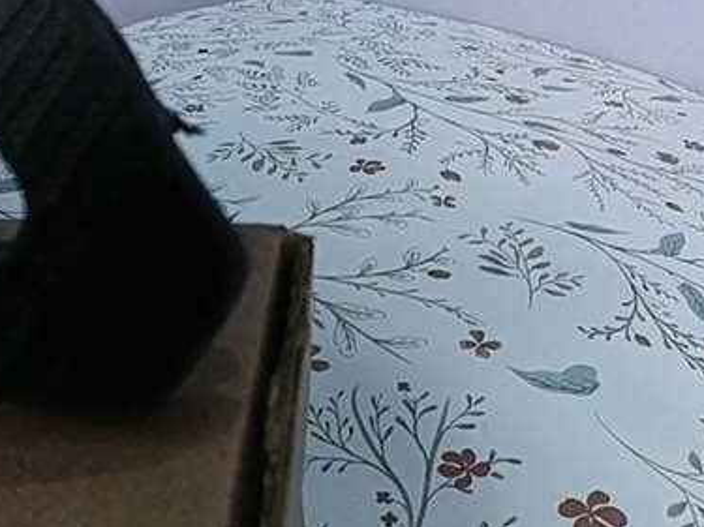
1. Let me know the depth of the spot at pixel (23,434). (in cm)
Approx. 4.3 cm.
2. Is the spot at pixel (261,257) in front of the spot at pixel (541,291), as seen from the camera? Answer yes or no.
Yes.
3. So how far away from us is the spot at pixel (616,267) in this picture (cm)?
Approx. 23.5 cm.
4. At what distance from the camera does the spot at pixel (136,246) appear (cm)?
Approx. 3.7 cm.
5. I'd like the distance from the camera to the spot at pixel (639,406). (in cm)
Approx. 17.4 cm.
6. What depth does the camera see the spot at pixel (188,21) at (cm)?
Approx. 57.2 cm.
